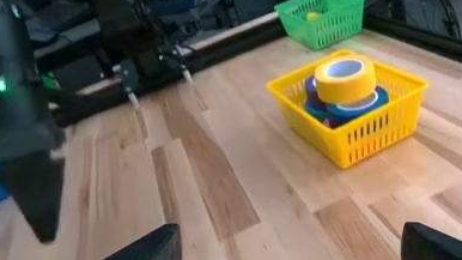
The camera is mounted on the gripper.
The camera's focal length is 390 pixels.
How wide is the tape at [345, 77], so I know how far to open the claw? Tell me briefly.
The tape at [345, 77] is approximately 57 mm in width.
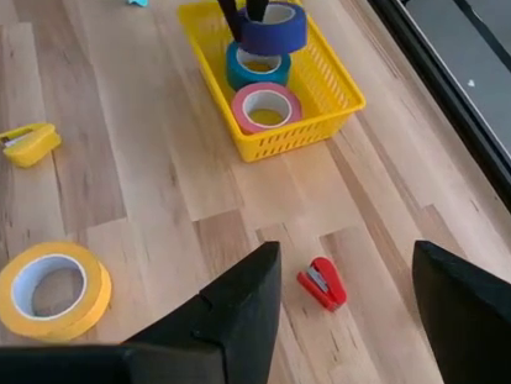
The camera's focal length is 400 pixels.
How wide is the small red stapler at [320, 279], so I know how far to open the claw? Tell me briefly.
The small red stapler at [320, 279] is approximately 23 mm in width.
